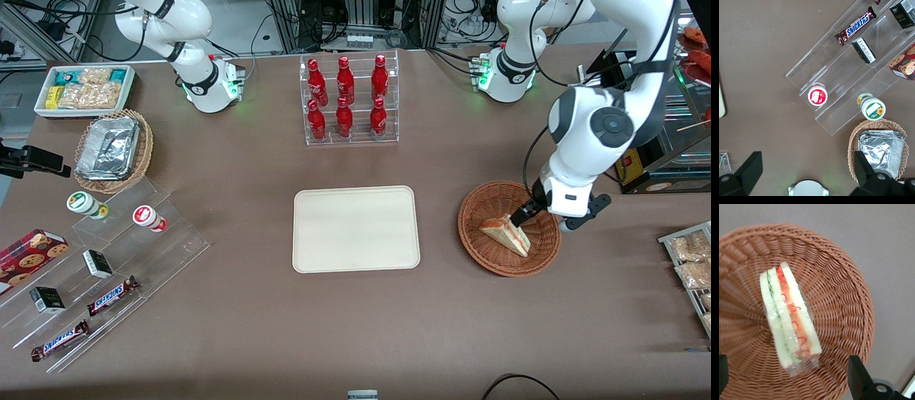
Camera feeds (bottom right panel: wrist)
In the pointing direction, the distance still to close between the jaws and the sandwich at column 789, row 319 is 8 cm.
